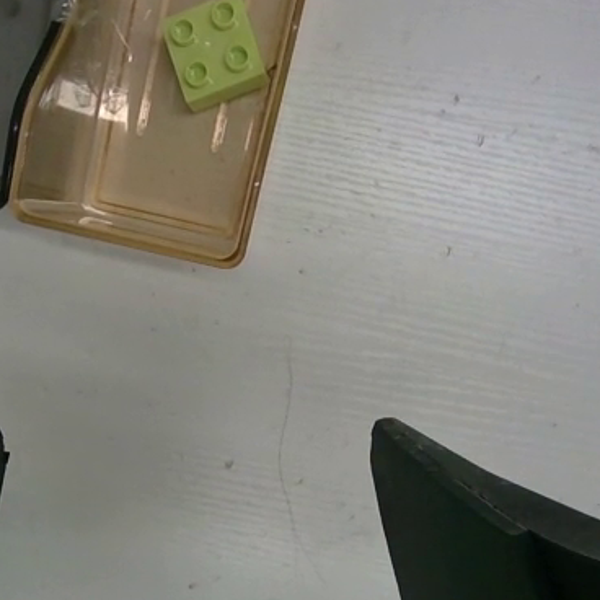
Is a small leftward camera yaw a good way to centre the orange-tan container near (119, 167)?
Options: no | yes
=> yes
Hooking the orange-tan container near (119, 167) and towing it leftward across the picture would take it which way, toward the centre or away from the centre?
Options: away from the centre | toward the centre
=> away from the centre
